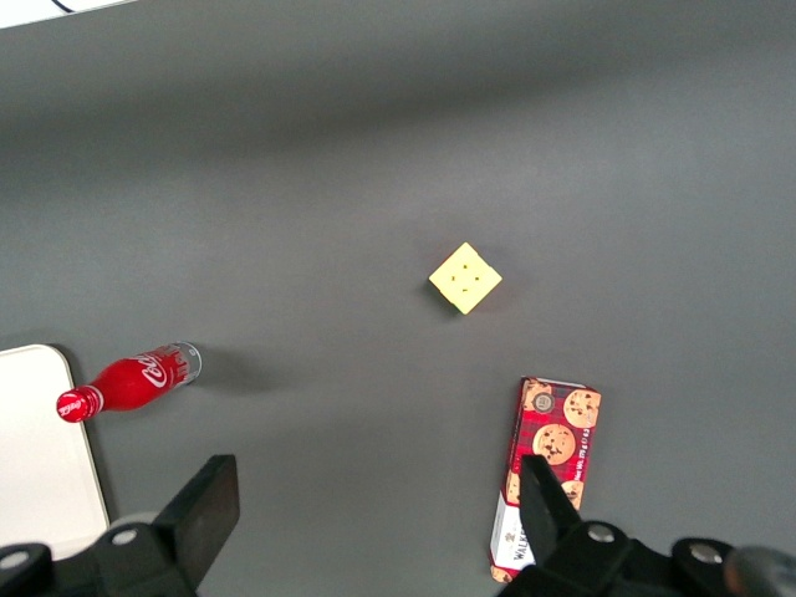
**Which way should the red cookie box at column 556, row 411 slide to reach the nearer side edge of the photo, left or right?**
Right

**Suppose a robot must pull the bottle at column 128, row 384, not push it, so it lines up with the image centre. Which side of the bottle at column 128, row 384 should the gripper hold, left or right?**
Right

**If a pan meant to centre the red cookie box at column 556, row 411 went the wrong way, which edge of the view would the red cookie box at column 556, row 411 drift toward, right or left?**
Right

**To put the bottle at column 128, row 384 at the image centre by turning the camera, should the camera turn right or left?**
Left

